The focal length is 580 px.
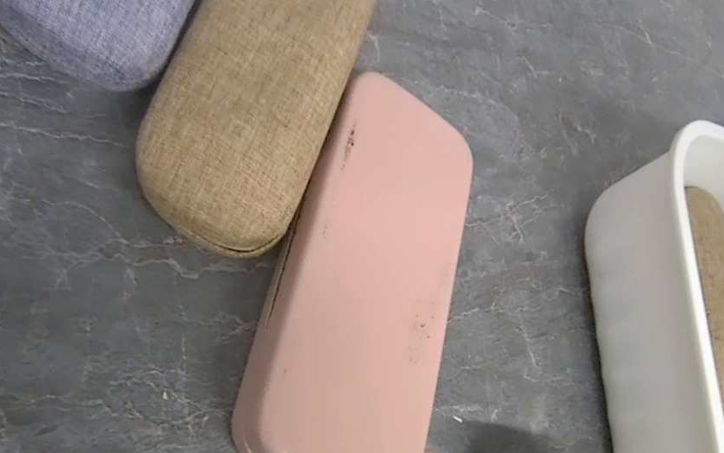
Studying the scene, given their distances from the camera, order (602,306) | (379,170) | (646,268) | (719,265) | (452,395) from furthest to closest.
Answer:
(719,265) → (602,306) → (646,268) → (452,395) → (379,170)

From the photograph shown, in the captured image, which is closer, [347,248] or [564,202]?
[347,248]

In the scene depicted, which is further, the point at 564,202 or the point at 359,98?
the point at 564,202

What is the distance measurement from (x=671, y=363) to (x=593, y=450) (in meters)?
0.064

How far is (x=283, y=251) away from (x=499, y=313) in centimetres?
12.7

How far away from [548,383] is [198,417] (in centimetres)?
19.0

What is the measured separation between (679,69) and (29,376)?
51.2 centimetres

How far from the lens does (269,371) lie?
0.191 m

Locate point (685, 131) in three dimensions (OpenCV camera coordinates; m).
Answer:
(0.170, -0.044, 0.316)

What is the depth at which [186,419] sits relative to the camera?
0.198 meters

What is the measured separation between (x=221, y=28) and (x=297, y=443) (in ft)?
0.466

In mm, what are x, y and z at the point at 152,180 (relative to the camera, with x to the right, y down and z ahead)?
(-70, -13, 198)

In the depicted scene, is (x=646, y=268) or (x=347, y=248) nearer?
(x=347, y=248)

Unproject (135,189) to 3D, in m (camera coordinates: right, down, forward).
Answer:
(-0.083, -0.011, 0.218)

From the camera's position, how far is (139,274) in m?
0.207

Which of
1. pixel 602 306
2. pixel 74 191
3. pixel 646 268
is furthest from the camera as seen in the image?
pixel 602 306

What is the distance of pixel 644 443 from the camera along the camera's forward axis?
0.288 metres

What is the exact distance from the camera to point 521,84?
1.215 ft

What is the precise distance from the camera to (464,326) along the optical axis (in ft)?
0.930

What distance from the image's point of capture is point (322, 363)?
0.201 meters

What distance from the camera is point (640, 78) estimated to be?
1.511ft

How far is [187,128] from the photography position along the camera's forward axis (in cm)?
20.4

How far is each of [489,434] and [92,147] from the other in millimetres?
207
